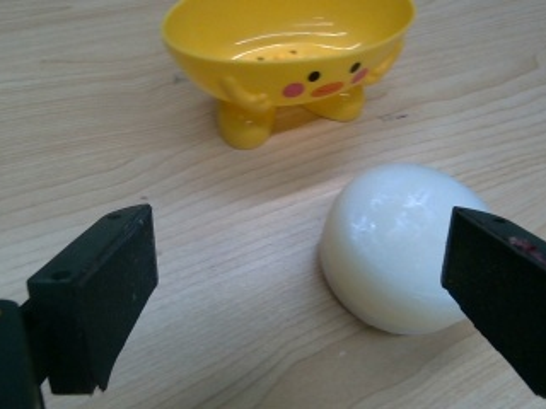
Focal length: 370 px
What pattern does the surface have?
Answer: Light wood grain
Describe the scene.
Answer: A yellow bowl-like dish with little feet and a cartoon face stands on a light wood surface. A smooth, rounded white object sits nearer the camera, to the right. Two black gripper fingers reach in from the left and right edges.
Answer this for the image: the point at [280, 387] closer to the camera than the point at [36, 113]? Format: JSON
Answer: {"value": true}
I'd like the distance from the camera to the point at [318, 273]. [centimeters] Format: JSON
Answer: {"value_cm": 16.2}
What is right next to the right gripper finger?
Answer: A smooth, rounded white object
